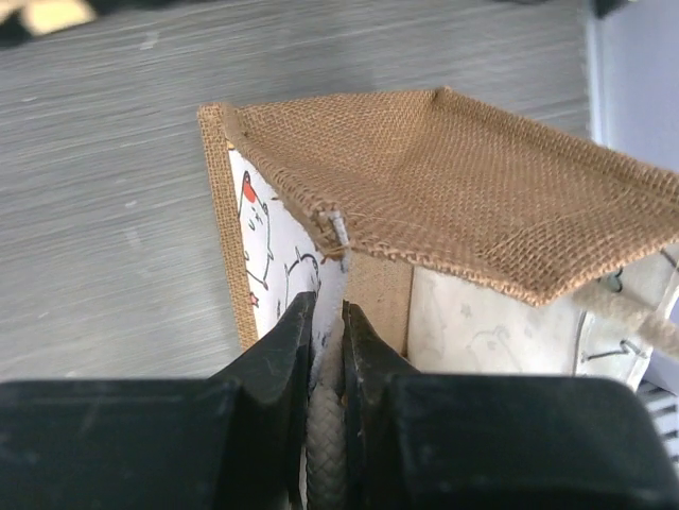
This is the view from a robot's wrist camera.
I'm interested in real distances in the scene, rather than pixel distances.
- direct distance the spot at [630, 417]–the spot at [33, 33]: 34.6 cm.
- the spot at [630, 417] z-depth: 3.2 cm.
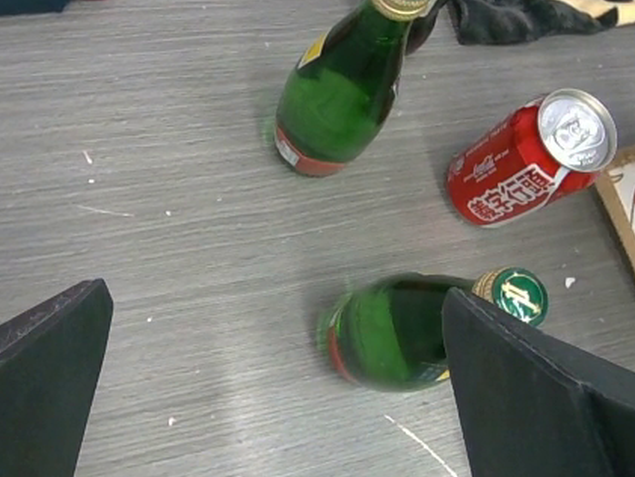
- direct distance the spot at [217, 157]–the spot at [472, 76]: 22.7 cm.
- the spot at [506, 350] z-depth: 11.1 cm.
